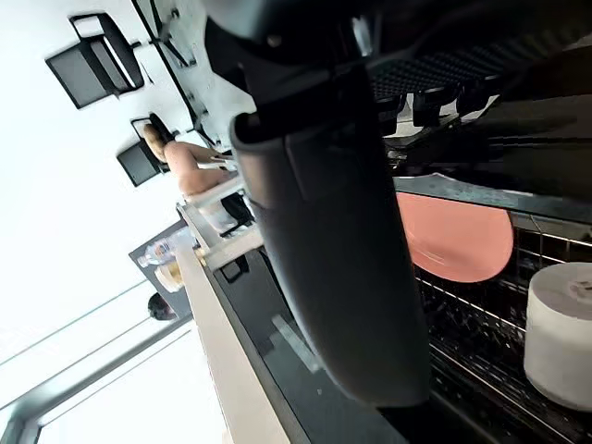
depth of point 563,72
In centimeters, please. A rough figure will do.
Approximately 15 centimeters
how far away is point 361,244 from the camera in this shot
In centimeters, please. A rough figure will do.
Approximately 6 centimeters
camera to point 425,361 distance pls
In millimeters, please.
Approximately 65 millimeters
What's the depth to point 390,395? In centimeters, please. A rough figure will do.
Approximately 6 centimeters
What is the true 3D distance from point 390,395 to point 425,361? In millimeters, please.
Approximately 11 millimeters
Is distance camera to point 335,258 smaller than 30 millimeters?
No
